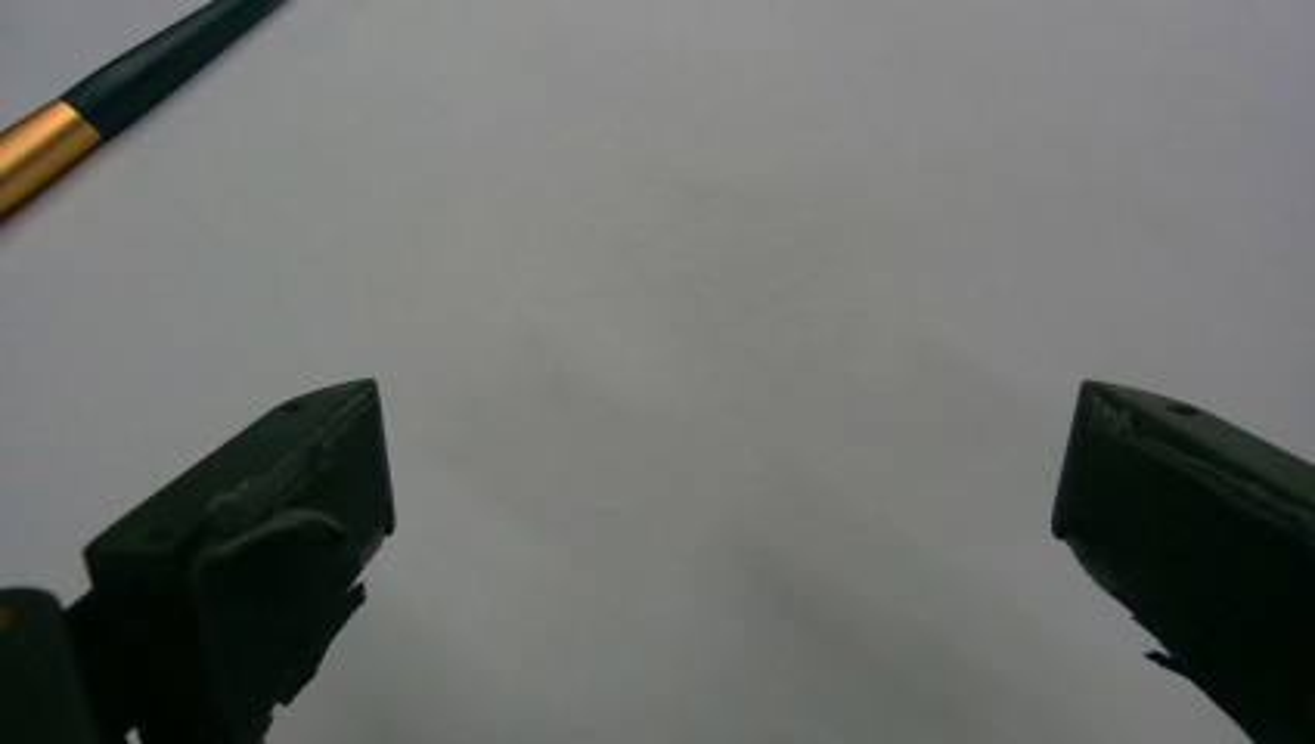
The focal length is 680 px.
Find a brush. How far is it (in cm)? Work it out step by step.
Pixel: (106, 94)
Opposite edges: (109, 64), (145, 114)
Size in the image = √((145 - 109)² + (114 - 64)²) = 62 px
True size ≈ 2.2 cm
Depth = focal length · true size / size in the image = 680 · 2.2 / 62 = 24.1 cm
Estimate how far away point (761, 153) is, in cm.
21.2
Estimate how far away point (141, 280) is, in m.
0.217
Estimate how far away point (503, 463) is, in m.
0.177
